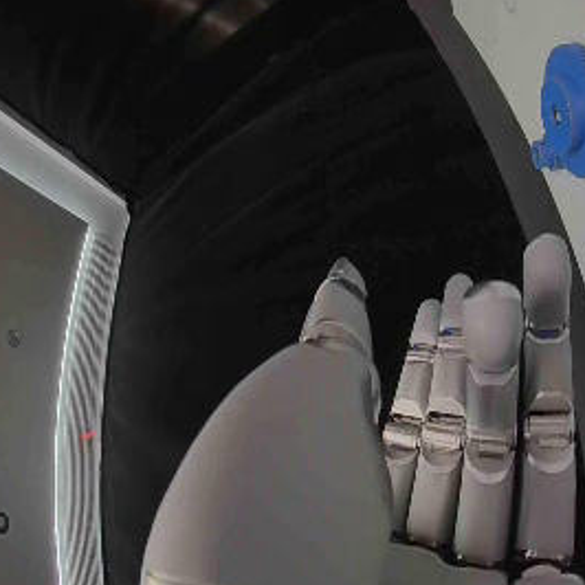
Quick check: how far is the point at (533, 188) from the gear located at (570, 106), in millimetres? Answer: 170 mm.
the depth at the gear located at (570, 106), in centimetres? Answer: 8.0 cm.
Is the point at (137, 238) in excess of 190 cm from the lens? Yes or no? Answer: No.
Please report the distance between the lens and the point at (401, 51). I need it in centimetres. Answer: 52.2 cm.
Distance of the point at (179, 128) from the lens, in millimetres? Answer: 1060 mm.
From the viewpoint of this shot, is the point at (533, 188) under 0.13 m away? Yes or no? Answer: No.
